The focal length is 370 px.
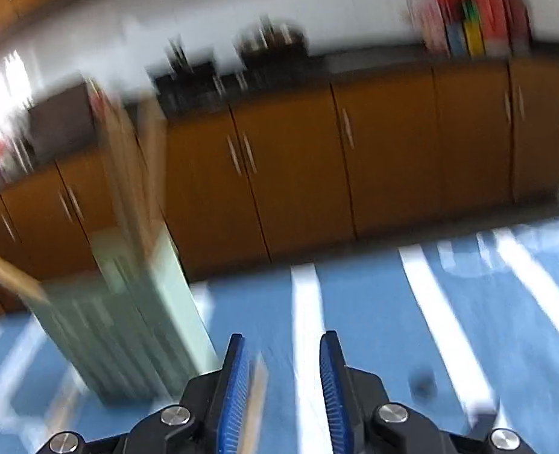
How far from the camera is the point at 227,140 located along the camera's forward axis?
138.1 centimetres

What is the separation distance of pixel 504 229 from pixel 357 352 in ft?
4.96

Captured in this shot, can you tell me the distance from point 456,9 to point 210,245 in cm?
172.1

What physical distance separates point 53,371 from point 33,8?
1692 mm

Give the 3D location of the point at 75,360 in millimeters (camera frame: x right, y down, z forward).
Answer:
(-184, 116, 282)

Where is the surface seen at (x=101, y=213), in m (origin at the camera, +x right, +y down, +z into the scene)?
(-0.757, -0.067, 1.462)

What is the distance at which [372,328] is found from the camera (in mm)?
356

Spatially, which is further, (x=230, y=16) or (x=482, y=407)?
(x=230, y=16)

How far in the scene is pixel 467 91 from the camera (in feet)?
4.36

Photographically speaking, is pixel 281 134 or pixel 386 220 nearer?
pixel 281 134

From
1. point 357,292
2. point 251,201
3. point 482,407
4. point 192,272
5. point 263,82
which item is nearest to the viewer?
point 482,407

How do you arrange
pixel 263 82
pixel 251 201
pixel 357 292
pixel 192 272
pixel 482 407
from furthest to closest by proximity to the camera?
pixel 192 272, pixel 251 201, pixel 263 82, pixel 357 292, pixel 482 407

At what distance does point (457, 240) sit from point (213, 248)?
3.501 ft

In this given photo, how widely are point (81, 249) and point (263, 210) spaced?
2.808 feet

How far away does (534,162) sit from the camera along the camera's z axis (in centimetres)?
146.5

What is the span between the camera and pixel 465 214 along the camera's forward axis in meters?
1.58

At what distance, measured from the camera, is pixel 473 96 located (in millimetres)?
1337

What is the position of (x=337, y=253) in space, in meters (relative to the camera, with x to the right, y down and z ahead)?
(0.257, 0.115, 1.624)

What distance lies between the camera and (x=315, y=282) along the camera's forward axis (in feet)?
1.45

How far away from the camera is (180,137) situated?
1.36m

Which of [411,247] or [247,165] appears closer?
[247,165]

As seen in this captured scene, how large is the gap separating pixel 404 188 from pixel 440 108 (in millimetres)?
372

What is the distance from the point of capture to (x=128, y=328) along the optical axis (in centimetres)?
26.1
